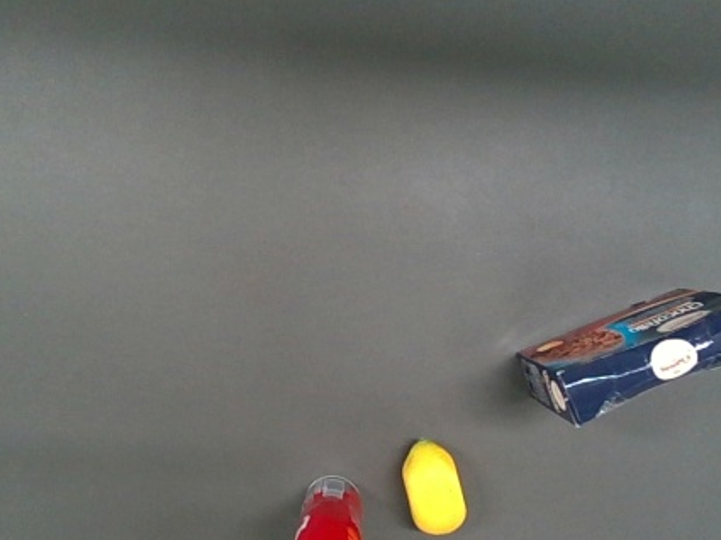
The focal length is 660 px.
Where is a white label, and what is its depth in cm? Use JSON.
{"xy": [676, 355], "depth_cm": 45.9}
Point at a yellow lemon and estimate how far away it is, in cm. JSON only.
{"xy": [431, 478], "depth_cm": 55.1}
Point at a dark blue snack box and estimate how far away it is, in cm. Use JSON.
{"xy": [616, 359], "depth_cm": 46.5}
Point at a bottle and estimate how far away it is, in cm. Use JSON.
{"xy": [329, 534], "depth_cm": 48.1}
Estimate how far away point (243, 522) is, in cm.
60.7
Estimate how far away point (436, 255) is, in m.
0.577
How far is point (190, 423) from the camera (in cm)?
59.8
